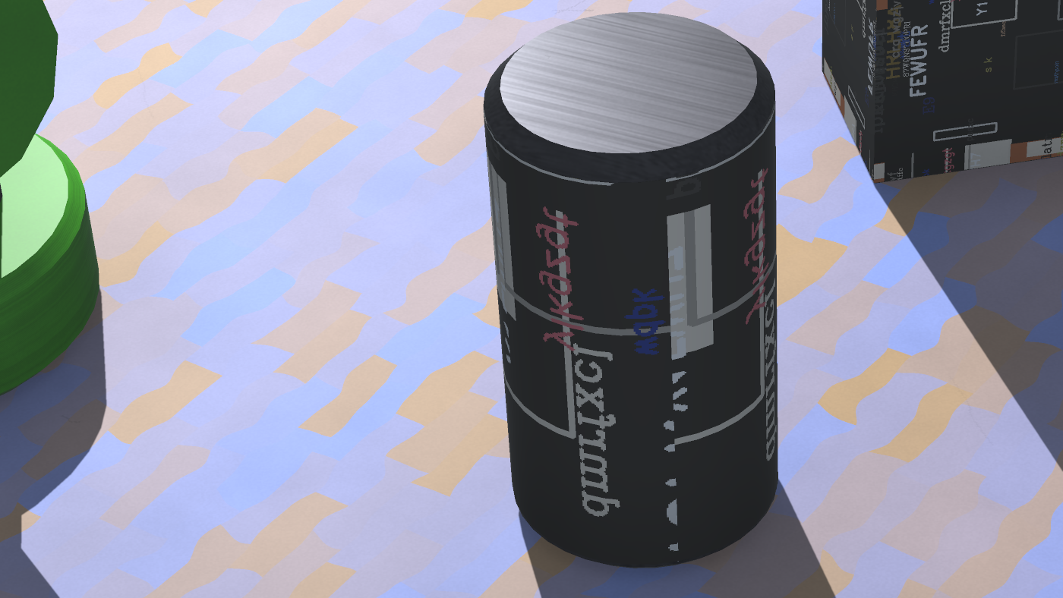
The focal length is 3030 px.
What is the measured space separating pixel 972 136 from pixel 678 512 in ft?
0.612

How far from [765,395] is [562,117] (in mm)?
92

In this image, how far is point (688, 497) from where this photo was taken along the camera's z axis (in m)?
0.717

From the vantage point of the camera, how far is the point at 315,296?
2.717 feet

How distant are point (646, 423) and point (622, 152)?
2.89 inches

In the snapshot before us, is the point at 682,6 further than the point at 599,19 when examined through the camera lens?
Yes

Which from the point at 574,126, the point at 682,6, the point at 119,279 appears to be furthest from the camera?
the point at 682,6

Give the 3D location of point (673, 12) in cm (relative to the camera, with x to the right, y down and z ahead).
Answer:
(4.4, -8.8, 93.4)

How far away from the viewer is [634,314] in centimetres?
68.2

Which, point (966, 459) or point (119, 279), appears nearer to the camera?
point (966, 459)

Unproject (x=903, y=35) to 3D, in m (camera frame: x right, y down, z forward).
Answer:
(0.101, -0.072, 0.827)

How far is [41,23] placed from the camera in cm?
75.6

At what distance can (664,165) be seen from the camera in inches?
25.97

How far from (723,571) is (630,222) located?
0.108 metres

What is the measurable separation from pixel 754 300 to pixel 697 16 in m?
0.251

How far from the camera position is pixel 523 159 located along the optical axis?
668 mm

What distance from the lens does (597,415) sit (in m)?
0.701

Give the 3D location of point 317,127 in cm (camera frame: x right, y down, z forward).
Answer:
(-6.3, -5.1, 89.4)

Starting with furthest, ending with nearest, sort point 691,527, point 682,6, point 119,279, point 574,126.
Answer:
point 682,6 > point 119,279 > point 691,527 > point 574,126

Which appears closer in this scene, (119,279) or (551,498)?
(551,498)

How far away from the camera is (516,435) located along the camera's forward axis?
729 mm

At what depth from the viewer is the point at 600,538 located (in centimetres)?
72.5

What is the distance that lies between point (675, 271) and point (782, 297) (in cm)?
14.5
